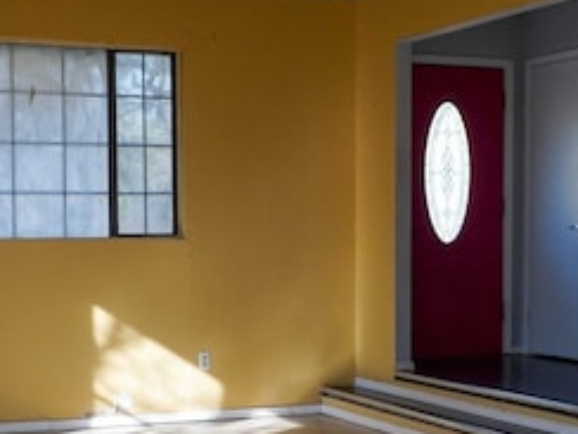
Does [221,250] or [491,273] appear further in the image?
[491,273]

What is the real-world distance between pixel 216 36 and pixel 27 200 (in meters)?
1.56

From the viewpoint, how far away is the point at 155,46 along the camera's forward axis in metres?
7.17

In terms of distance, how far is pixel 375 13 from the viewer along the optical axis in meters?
7.60

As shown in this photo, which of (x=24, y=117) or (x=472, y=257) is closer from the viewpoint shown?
(x=24, y=117)

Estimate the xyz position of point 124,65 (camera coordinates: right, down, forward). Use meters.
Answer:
(-0.99, -0.90, 7.15)

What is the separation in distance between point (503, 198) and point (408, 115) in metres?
1.73

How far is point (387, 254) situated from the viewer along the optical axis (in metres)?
7.49

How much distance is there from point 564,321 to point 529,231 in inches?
29.8

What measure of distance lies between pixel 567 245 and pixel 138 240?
3169mm

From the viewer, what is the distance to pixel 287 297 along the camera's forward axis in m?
7.56

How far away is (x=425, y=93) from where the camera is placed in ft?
28.0

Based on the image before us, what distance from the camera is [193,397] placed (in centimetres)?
722

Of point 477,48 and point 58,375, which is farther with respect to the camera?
point 477,48

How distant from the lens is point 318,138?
7688 millimetres

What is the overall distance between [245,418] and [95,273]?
4.33 ft

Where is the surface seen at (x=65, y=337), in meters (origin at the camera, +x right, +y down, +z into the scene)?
(-1.31, 0.71, 6.86)

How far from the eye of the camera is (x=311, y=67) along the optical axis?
7678 mm

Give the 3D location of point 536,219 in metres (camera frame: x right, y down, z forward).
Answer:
(1.79, 0.03, 8.78)

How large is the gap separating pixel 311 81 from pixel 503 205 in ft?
6.63

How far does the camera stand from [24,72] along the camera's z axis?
6.87 metres
